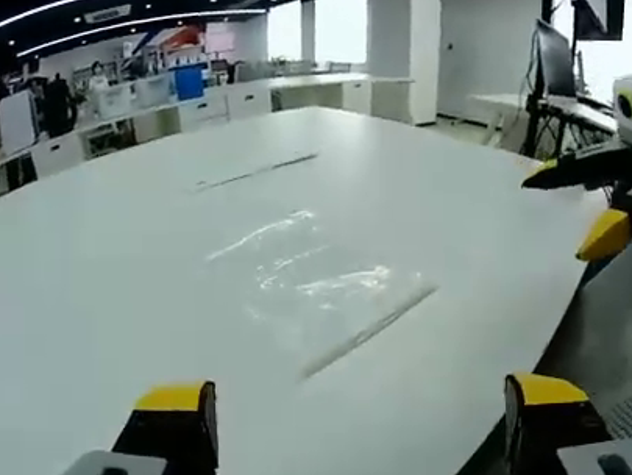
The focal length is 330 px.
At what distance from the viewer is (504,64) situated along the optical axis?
3496 mm

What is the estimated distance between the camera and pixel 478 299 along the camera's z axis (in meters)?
0.31

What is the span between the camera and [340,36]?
490.5cm

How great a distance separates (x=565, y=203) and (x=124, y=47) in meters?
6.33

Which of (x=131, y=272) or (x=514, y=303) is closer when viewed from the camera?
(x=514, y=303)

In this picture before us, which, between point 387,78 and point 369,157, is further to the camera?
point 387,78

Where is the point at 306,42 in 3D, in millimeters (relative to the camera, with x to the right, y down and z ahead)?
(-270, -3644, 5469)

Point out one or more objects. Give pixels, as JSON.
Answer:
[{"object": "table", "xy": [36, 308]}]

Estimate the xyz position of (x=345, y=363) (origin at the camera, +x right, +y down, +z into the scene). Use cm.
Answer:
(2.3, 10.4, 26.0)

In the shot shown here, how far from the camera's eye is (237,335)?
0.29 m

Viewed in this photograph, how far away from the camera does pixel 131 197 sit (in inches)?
23.61

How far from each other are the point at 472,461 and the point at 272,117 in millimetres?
1243

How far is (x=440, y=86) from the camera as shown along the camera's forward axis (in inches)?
174.61

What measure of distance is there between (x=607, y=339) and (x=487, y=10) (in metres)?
4.98

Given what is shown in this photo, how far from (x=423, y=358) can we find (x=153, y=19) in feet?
21.86

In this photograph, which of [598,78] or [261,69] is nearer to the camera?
[598,78]

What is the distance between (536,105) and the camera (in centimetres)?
79.2

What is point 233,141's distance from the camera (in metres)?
0.92
